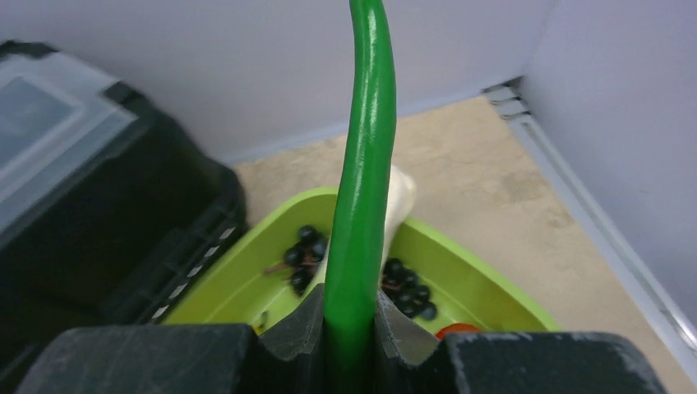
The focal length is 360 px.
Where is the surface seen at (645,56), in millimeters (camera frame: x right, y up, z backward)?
(271, 135, -328)

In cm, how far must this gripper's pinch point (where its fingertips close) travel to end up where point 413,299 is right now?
20.0

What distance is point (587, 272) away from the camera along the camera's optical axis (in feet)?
1.162

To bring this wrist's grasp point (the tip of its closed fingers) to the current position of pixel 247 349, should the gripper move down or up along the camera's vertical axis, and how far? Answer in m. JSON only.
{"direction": "up", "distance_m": 0.021}

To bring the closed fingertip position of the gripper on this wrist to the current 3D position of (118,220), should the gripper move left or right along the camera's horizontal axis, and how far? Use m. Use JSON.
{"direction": "left", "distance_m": 0.146}

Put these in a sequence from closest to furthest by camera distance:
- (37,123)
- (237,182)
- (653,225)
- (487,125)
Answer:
(37,123)
(237,182)
(653,225)
(487,125)

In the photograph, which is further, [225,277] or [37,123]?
[225,277]

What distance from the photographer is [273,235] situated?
327mm

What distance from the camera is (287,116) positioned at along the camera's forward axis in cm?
44.0

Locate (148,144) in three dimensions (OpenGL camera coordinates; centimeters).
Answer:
(-12.9, 3.6, -22.1)

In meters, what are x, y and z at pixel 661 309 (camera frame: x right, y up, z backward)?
(0.302, -0.106, -0.347)

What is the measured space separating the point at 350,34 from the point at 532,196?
0.880 feet

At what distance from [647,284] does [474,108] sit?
0.276 meters

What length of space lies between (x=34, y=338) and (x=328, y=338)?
21.2cm

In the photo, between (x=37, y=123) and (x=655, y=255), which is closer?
(x=37, y=123)

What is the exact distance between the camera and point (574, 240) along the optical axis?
14.68 inches

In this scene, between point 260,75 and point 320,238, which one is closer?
point 320,238

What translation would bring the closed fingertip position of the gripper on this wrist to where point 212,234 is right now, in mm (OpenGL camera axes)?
(-109, 10, -133)

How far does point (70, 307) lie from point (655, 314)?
48.5cm

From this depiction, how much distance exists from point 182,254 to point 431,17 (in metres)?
0.339

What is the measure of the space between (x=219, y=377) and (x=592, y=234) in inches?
17.84

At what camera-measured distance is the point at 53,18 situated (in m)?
0.284

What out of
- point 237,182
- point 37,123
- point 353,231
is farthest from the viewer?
point 237,182

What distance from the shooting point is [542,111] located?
0.482 meters

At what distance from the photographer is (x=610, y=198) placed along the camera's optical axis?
409mm

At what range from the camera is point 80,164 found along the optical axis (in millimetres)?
202

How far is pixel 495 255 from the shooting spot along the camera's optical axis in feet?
1.216
